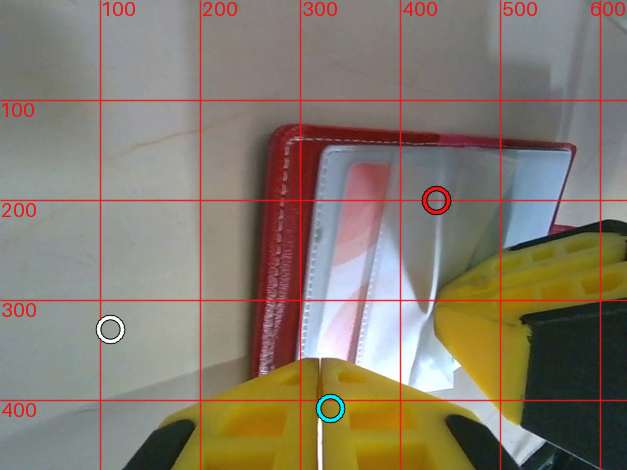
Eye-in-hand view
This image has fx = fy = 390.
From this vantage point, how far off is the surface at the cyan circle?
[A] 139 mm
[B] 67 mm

B

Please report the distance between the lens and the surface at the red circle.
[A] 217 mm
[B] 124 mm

B

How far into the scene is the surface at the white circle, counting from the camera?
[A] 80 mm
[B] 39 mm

A

